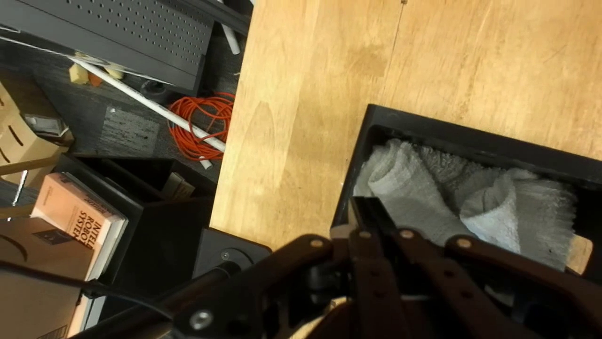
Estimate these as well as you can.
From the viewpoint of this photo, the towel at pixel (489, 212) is 18.0 cm away.
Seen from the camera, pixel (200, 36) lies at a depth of 116.1 cm.
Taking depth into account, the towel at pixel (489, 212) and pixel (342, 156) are 16.5 cm apart.
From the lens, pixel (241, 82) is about 36.2 cm away.
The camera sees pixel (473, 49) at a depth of 29.5 cm.
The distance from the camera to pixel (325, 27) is 33.4 cm.
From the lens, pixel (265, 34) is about 35.3 cm away.
